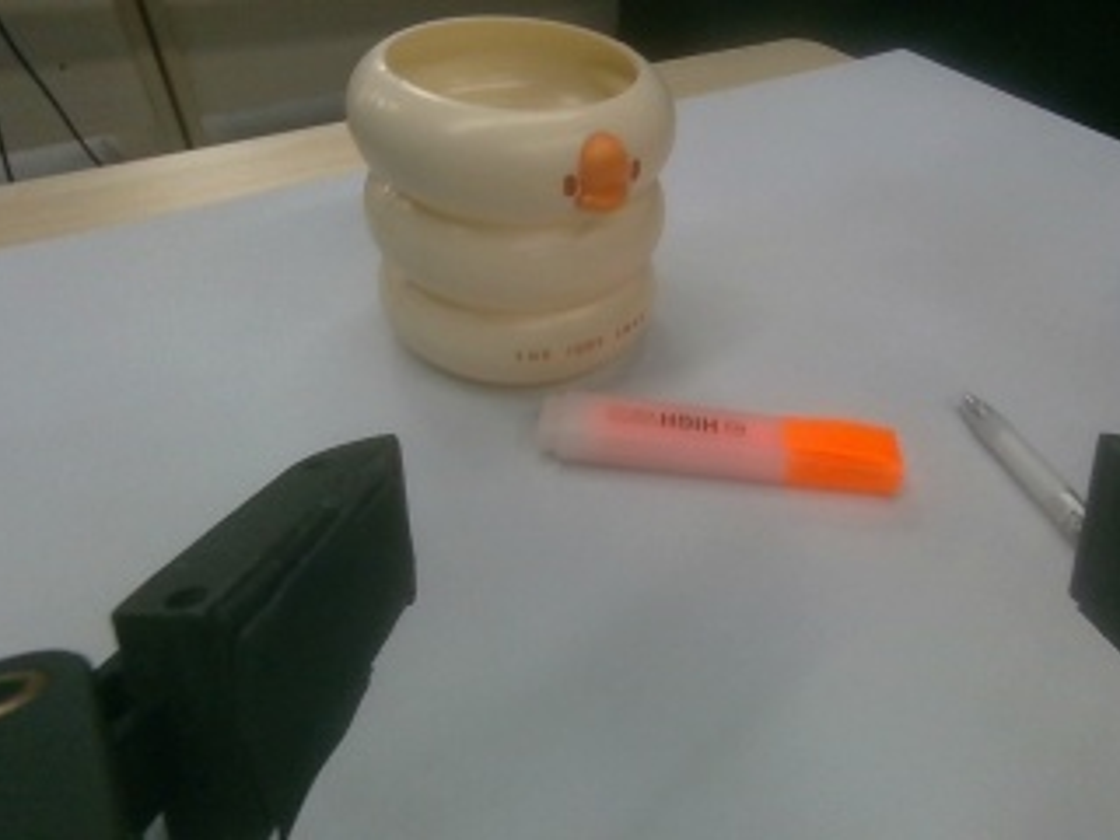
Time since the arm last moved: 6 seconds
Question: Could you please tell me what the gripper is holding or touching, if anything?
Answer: Nothing

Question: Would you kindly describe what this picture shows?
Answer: Between the dark jaws of an open gripper, a cream ringed cup, an orange highlighter and a silvery pen rest on a pale tabletop.

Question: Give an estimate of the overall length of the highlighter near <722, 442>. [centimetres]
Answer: 12.1 cm

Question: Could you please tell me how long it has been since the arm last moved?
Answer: It has been 6 seconds since the arm last moved.

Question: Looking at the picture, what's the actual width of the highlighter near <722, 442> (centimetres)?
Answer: 2.2 cm

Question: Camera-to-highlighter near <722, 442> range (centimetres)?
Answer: 24.8 cm

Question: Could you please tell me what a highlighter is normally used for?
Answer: It is normally used to mark important text with a bright, see-through colour.

